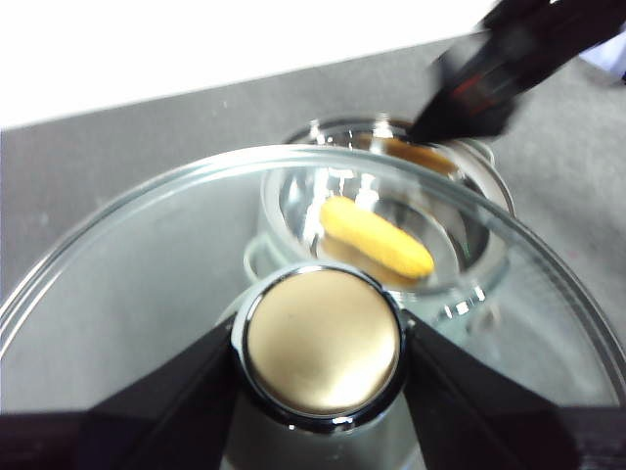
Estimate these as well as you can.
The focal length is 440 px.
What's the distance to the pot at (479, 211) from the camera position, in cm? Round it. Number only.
19
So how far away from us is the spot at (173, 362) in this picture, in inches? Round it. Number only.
4
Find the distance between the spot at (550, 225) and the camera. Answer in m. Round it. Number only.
0.60
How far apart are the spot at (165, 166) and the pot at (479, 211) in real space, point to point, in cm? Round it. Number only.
52
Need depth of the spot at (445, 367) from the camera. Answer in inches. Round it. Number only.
4
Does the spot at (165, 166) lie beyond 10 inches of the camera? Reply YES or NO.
YES
